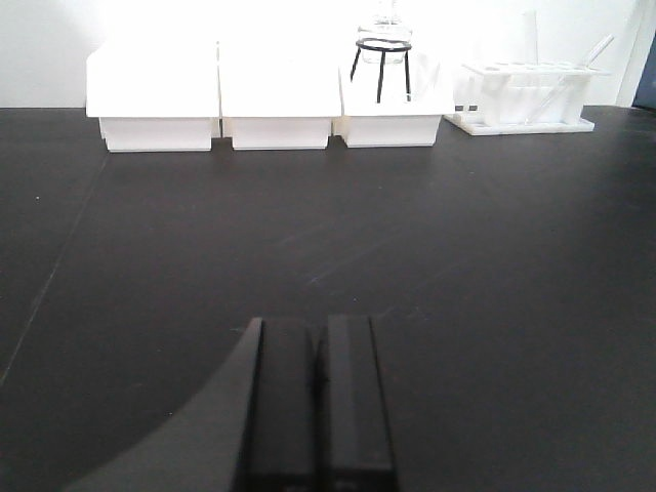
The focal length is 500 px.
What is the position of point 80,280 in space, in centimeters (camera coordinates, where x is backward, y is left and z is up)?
(-39.9, 18.3, -4.5)

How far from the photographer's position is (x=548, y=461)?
0.274 meters

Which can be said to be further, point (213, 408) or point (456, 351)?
point (456, 351)

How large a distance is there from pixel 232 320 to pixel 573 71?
663mm

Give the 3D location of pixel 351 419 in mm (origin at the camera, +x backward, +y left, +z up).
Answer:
(-80, -6, -31)

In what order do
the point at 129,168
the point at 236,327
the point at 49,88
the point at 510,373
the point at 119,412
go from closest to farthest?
the point at 119,412 → the point at 510,373 → the point at 236,327 → the point at 129,168 → the point at 49,88

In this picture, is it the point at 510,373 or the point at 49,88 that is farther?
the point at 49,88

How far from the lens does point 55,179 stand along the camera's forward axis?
0.562 metres

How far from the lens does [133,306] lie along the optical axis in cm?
37.3

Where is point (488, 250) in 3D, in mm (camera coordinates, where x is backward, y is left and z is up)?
(-470, -160, -26)

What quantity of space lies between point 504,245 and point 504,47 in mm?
554

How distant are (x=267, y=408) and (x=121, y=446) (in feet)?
0.739

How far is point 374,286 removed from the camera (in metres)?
0.410

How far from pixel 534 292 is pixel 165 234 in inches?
12.77

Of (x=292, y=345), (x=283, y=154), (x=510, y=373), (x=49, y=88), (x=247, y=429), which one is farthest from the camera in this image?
(x=49, y=88)

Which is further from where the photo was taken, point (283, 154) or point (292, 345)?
point (283, 154)

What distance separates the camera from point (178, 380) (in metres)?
0.312

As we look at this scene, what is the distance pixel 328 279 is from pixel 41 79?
24.32 inches

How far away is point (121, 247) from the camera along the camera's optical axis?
44.4 centimetres

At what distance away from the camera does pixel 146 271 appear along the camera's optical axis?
0.414 m

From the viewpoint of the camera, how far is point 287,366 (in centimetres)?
9.3

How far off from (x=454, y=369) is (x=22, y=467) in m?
0.251

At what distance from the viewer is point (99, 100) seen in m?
0.604
